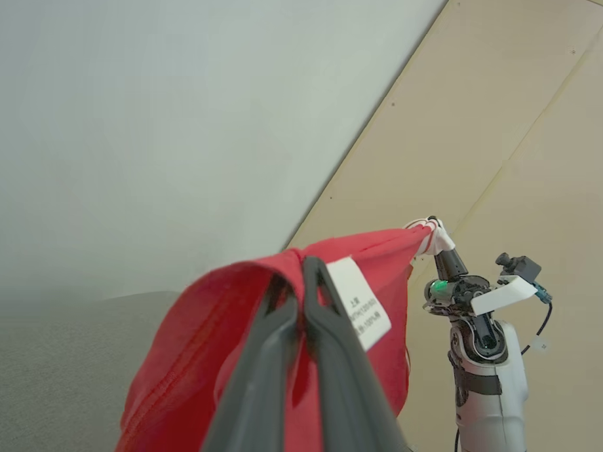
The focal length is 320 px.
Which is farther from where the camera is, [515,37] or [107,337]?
[515,37]

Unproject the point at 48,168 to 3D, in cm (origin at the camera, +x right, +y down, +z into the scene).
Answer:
(-42.8, -9.7, 52.7)

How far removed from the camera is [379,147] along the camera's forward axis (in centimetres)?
103.3

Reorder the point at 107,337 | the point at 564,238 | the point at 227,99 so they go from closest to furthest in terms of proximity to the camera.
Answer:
the point at 107,337
the point at 227,99
the point at 564,238

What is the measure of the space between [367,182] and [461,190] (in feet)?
0.883

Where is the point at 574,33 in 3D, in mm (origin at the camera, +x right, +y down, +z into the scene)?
(746, -528, 865)

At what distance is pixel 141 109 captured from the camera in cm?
59.0

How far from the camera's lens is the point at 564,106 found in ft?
2.822

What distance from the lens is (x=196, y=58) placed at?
0.612 metres

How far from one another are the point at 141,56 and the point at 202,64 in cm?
12.5

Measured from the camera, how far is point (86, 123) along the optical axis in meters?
0.529

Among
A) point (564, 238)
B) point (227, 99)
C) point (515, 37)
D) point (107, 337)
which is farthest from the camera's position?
point (515, 37)

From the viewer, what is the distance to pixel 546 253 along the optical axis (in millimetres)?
840

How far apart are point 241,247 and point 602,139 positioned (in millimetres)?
1071

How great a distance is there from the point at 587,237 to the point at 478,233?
9.56 inches

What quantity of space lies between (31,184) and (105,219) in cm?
16.8

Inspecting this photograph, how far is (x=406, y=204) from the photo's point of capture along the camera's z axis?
993mm

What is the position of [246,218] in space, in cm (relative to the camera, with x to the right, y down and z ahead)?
(-18.3, -2.6, 106.7)

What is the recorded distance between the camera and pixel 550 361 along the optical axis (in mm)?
802

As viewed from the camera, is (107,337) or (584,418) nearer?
(107,337)

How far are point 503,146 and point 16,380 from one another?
3.672 ft

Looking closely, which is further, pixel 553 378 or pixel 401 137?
pixel 401 137

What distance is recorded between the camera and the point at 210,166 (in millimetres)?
811
